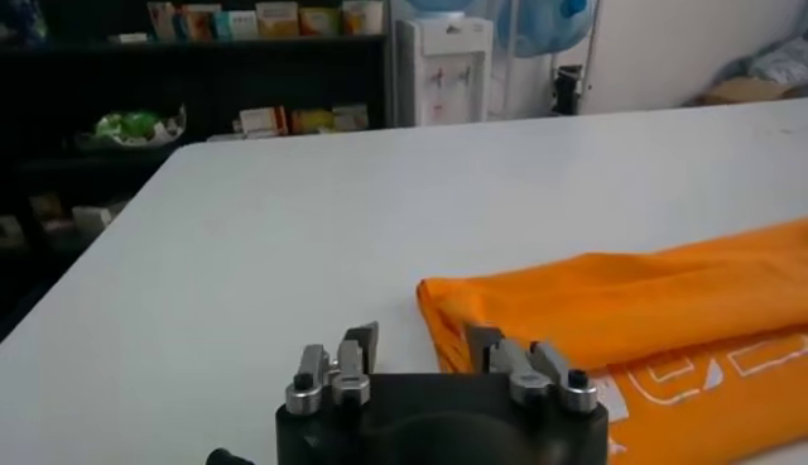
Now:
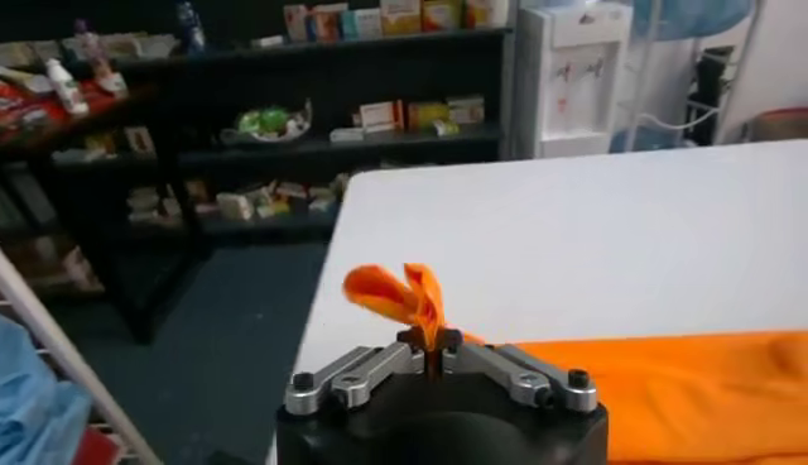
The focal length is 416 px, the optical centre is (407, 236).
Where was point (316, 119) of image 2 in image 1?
[191, 125]
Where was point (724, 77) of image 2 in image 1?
[576, 91]
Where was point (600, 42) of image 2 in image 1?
[466, 51]
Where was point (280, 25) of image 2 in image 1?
[145, 22]
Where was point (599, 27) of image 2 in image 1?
[464, 37]
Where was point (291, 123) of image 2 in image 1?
[158, 126]
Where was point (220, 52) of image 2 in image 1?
[68, 44]
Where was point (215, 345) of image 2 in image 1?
hidden
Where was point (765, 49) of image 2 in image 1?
[607, 71]
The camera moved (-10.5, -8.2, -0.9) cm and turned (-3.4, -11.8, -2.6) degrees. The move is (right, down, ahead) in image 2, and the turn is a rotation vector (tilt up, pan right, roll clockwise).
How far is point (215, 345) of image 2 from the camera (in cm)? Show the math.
Match in image 1: hidden, so can't triangulate
Depth by eye: about 154.7 cm
